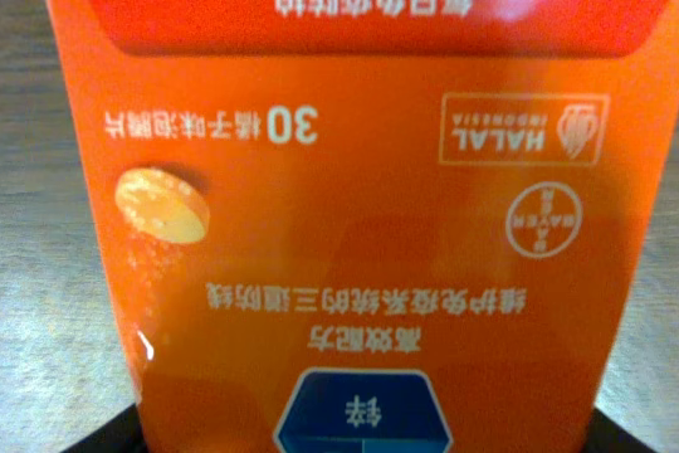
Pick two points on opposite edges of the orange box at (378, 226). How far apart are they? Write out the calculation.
Real size ≈ 6.4 cm
Edges: (96, 226), (645, 226)
Apparent size = 645 − 96 = 549 px
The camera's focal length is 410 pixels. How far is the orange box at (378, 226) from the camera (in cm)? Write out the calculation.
Depth = focal length × real size / apparent size = 410 × 6.4 / 549 = 4.8 cm
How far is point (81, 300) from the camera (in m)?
0.109
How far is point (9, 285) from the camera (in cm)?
10.8
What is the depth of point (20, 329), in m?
0.113
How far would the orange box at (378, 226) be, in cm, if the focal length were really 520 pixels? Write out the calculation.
Depth = focal length × real size / apparent size = 520 × 6.4 / 549 = 6.1 cm
